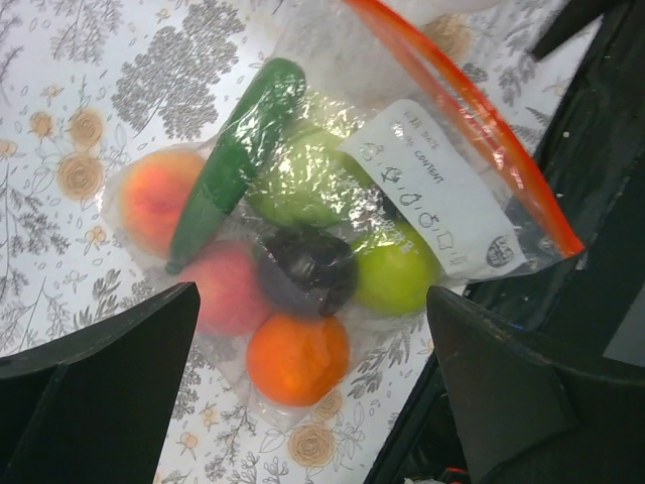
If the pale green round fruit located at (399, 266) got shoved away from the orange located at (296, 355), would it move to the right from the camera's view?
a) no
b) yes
b
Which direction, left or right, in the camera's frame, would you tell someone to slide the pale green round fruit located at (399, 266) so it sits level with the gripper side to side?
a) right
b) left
b
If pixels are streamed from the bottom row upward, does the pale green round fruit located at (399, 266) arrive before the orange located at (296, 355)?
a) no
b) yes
a
